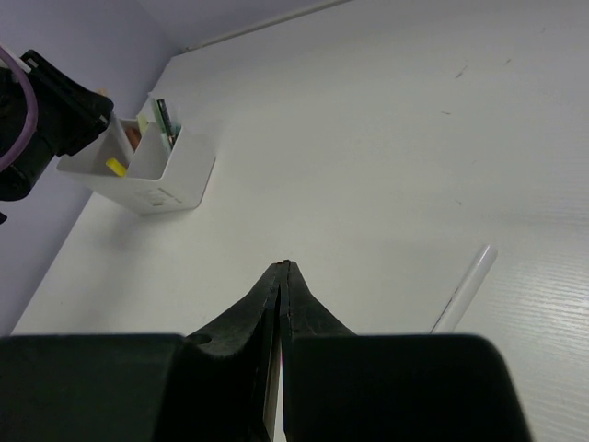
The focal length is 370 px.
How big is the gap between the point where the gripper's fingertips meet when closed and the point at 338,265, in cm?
20.2

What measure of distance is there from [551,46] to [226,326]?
16.09 inches

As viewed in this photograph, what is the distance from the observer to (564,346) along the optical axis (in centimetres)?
23.1

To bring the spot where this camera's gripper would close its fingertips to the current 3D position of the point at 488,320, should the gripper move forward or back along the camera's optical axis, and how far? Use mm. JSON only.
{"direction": "forward", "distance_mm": 111}

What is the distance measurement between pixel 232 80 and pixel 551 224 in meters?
0.53

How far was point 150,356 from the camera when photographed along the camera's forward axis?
0.107ft

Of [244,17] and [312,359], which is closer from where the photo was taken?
[312,359]

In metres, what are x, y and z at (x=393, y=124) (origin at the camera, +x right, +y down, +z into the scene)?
(0.105, -0.107, 0.392)

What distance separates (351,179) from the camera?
387mm

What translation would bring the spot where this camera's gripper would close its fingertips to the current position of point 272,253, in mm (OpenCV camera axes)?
(-20, 13, 244)

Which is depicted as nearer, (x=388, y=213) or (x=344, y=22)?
(x=388, y=213)

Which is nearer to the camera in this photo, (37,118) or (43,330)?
(37,118)

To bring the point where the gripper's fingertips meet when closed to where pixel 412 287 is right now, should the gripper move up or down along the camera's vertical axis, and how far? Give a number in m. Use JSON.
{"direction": "down", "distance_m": 0.034}

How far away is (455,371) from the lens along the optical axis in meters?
0.03

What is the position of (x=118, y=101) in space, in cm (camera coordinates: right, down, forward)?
(-37.1, -25.4, 75.2)

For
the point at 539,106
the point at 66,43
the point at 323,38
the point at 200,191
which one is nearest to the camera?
the point at 539,106

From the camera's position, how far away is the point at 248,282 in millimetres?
394

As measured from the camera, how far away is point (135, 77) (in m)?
0.78

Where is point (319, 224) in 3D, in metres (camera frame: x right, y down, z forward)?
(0.024, 0.001, 0.381)

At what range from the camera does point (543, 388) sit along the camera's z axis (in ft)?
0.74

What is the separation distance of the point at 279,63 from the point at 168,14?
363mm

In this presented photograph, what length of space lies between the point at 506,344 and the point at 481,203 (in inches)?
4.51

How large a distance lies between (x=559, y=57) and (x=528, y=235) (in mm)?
183

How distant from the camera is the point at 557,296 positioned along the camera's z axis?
0.24m

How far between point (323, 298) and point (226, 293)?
120 millimetres

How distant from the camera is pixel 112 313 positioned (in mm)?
489

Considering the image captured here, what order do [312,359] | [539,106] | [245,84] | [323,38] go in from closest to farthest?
1. [312,359]
2. [539,106]
3. [323,38]
4. [245,84]
